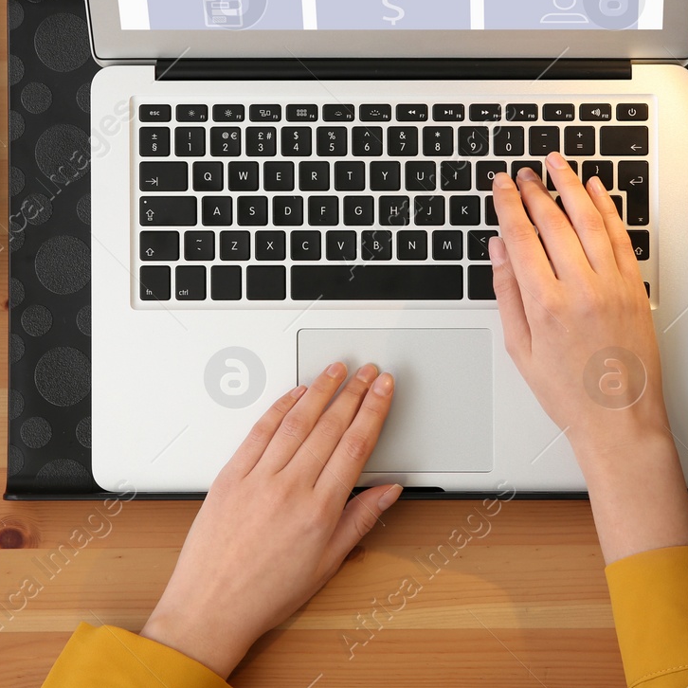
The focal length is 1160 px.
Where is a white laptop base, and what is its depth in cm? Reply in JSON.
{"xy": [418, 342], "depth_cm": 62.0}
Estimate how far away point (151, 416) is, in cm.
61.9
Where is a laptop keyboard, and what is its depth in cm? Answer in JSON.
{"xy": [357, 194], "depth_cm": 62.5}
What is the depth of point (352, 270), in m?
0.621
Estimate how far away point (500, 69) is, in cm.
63.3
